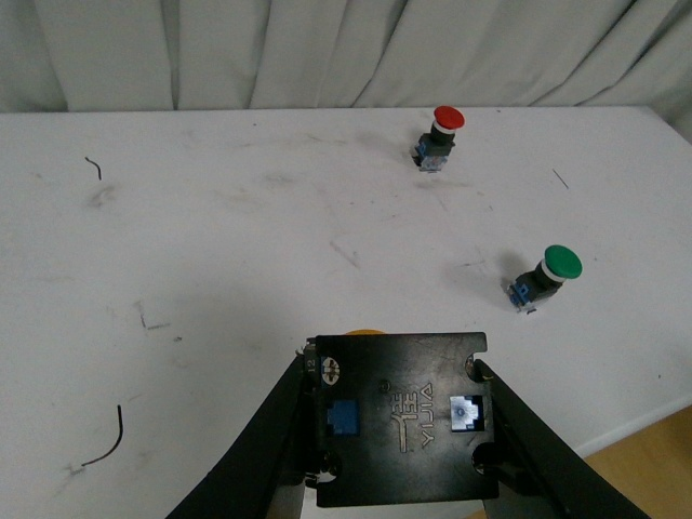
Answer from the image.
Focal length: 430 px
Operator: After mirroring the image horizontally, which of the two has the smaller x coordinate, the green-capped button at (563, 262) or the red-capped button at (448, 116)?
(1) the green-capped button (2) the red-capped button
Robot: (1)
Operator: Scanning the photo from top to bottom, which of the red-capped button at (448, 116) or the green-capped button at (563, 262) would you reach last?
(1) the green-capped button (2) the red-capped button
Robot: (1)
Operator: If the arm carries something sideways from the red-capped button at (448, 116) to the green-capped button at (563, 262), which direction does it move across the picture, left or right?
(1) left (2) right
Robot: (2)
